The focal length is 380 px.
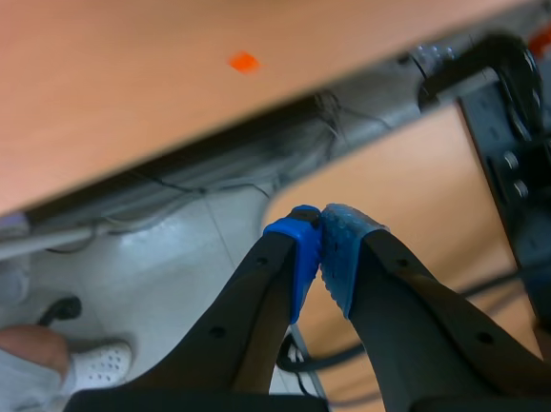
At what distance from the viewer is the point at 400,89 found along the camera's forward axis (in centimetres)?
96.2

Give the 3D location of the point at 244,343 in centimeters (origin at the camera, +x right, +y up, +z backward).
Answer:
(-0.5, -2.5, -6.7)

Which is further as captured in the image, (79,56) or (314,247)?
(79,56)

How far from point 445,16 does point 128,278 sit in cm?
105.3

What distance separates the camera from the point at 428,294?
0.08 meters

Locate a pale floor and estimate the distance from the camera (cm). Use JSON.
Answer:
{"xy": [170, 259], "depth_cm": 112.6}

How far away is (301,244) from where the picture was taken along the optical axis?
0.358 ft

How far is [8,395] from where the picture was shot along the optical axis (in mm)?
621

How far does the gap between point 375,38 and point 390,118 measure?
60.1 centimetres

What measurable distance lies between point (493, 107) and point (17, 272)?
3.967ft

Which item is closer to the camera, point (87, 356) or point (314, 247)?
point (314, 247)

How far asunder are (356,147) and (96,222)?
91.6 cm

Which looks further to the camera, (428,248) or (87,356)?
(87,356)

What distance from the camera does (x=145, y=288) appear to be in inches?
44.49

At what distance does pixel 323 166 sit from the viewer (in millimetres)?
381

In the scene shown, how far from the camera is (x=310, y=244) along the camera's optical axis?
0.12m

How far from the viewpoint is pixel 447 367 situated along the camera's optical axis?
0.217 feet

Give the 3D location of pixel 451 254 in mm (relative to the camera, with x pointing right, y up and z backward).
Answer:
(183, -51, -382)
